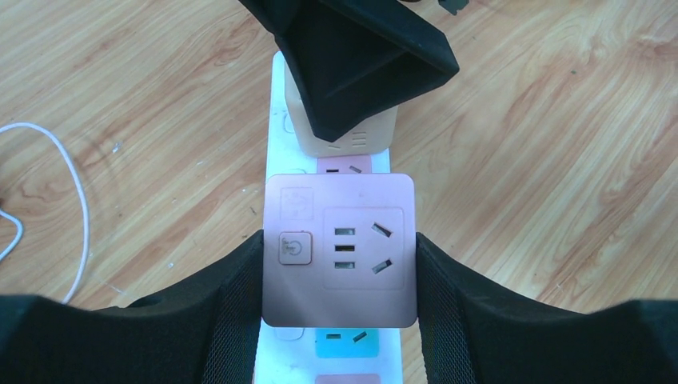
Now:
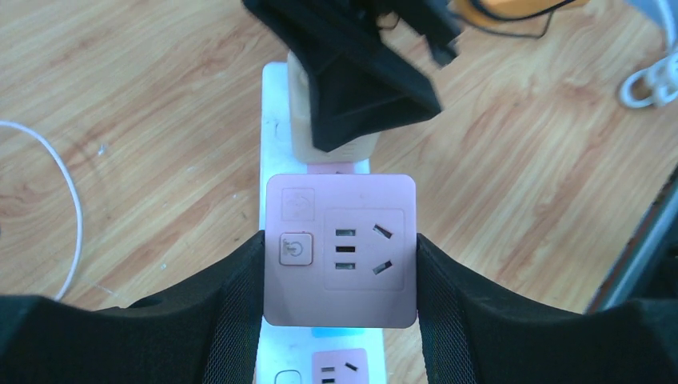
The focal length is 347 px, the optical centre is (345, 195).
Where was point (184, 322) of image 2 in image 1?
on the gripper
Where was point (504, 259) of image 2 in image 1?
[559, 259]
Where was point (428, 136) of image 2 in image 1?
[461, 115]
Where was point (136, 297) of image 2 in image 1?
[139, 296]
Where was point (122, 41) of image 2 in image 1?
[139, 39]
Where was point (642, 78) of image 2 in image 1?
out of view
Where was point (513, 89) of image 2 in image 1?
[570, 53]
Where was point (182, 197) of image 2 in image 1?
[191, 192]
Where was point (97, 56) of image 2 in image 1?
[115, 56]
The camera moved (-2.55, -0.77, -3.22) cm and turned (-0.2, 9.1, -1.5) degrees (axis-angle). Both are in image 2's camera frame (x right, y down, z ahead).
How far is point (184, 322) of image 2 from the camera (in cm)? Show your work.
Same point in image 1: it moves with the camera, so can't triangulate
Depth by eye ≈ 6.7 cm
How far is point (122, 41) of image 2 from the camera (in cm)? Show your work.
Same point in image 1: (139, 39)
Lens distortion: small
With the camera's turn undone = (139, 39) rotated by (0.2, -9.1, 1.5) degrees = (60, 12)
Parallax in x = 60 - 122 = -62 px
Pixels from centre = 60 - 345 = -285 px
Depth = (focal length × move right - pixels from centre × move ahead) / parallax = (347 × (-2.55) - (-285) × (-3.22)) / (-62) = (-884.85 - 917.7) / (-62) = -1802.55 / (-62) = 29.1 cm
